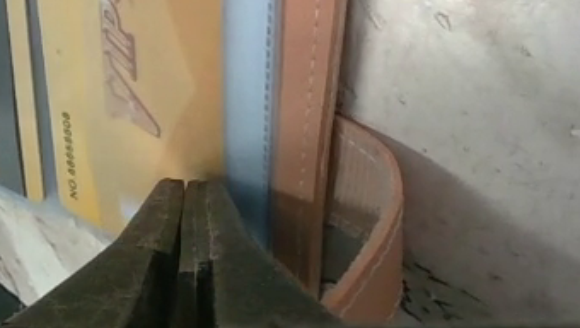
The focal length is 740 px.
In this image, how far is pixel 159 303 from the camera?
8.6cm

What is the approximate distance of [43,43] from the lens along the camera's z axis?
0.531 feet

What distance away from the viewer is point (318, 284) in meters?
0.143

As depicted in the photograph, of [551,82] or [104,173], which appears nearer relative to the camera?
[551,82]

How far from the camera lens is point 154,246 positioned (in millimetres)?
103

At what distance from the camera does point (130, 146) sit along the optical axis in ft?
0.518

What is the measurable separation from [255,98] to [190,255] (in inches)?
1.50

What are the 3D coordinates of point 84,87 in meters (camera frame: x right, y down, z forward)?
(-0.045, -0.017, 0.159)

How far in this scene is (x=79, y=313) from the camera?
8.1cm

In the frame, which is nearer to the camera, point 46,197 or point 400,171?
point 400,171

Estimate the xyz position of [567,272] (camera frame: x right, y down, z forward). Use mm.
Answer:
(40, 16, 113)

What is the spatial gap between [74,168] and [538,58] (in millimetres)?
112

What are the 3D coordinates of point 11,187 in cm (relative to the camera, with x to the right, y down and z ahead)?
(-7.5, 0.6, 19.4)

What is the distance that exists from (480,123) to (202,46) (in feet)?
0.169

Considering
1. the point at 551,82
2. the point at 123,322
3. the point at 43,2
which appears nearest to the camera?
the point at 123,322

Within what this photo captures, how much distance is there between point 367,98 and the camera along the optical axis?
0.124 metres

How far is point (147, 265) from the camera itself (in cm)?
9.6

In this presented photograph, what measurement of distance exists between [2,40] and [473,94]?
114mm

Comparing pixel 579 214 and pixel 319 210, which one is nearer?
pixel 579 214

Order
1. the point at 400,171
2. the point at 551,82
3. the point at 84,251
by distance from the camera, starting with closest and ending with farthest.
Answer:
1. the point at 551,82
2. the point at 400,171
3. the point at 84,251

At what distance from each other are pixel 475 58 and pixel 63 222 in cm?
14.1

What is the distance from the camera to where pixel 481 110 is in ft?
0.366
